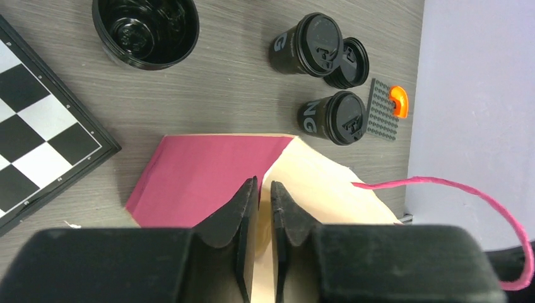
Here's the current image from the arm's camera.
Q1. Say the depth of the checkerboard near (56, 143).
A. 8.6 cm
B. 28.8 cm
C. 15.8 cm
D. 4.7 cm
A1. B

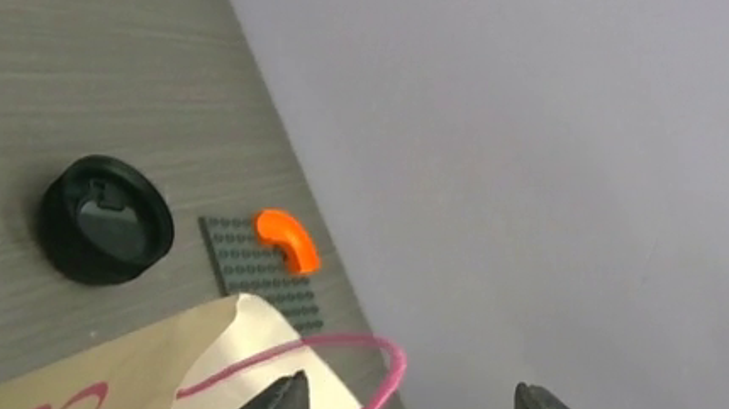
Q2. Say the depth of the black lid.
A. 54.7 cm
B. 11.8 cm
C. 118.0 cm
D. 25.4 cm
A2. A

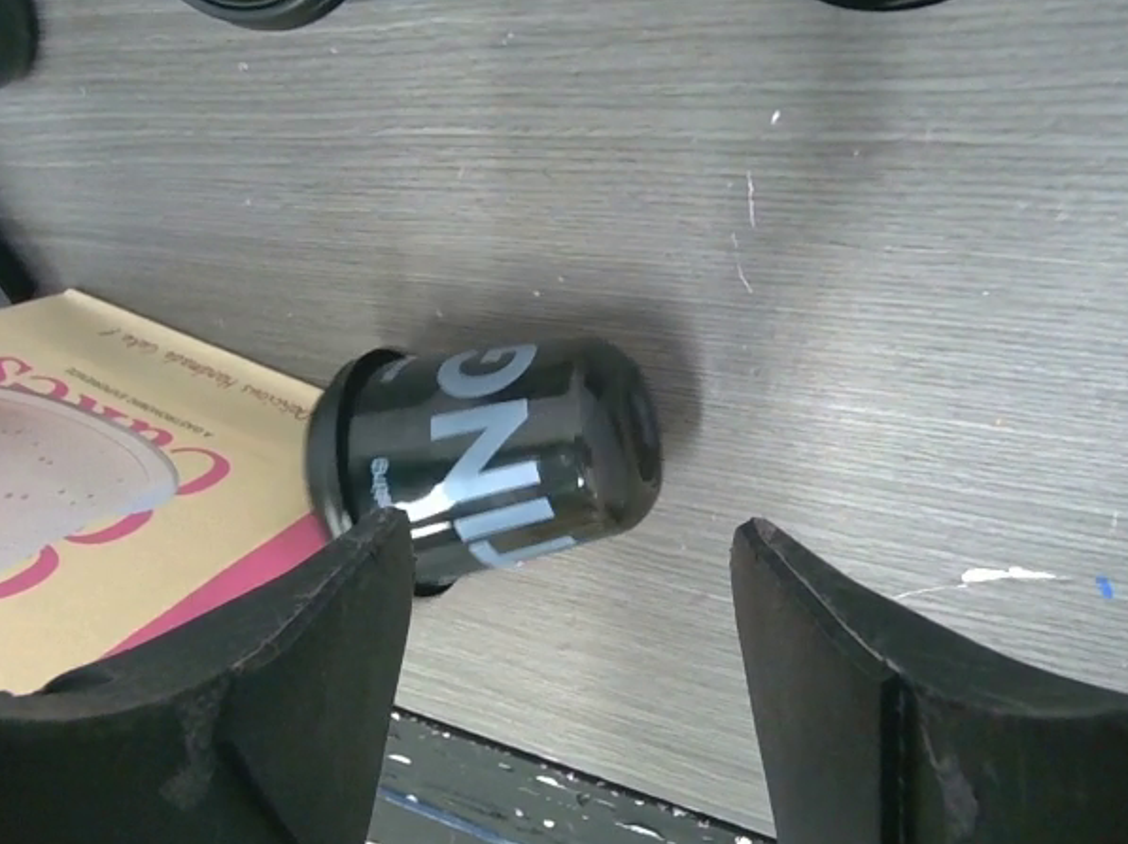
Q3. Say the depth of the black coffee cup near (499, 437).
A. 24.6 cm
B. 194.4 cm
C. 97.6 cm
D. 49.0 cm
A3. A

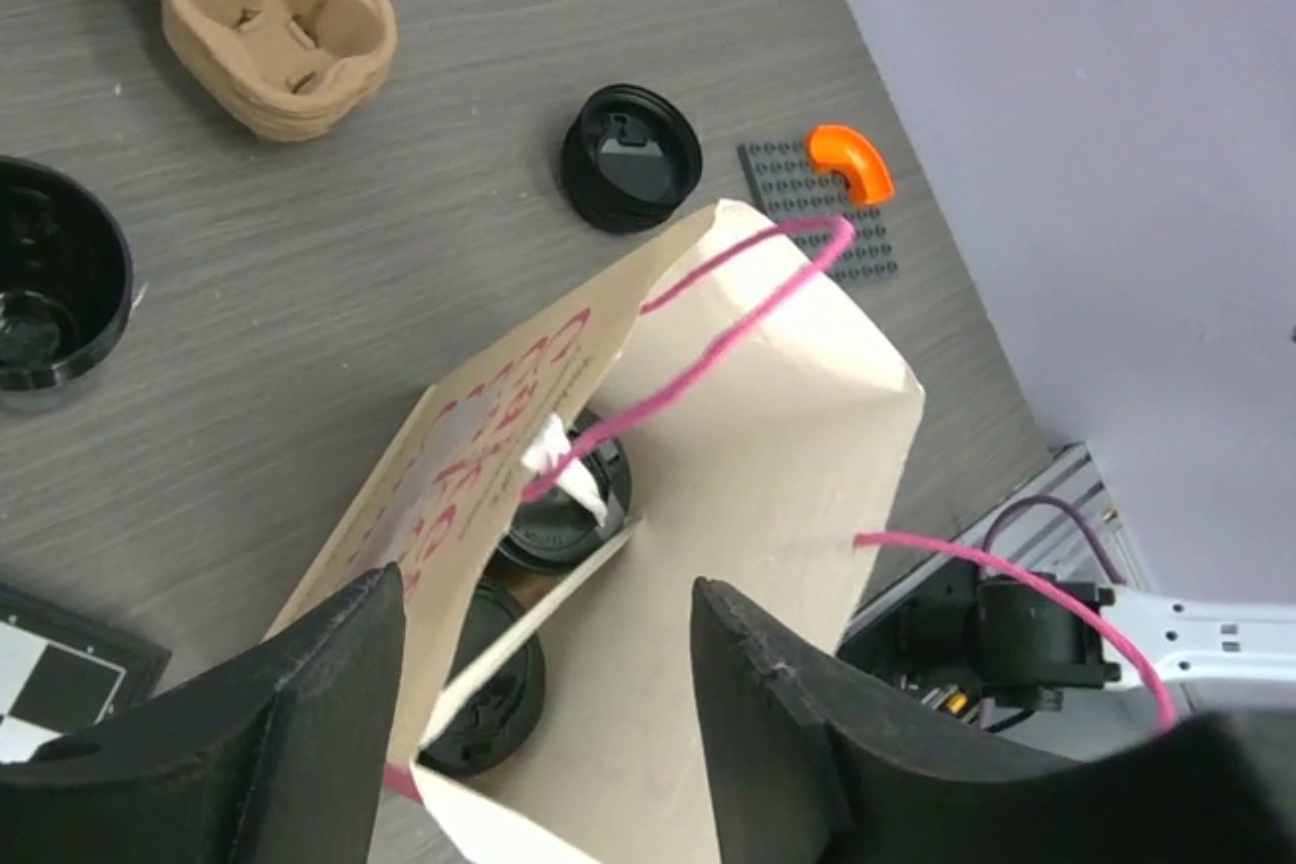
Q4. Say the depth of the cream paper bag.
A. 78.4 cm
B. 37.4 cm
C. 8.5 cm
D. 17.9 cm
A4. B

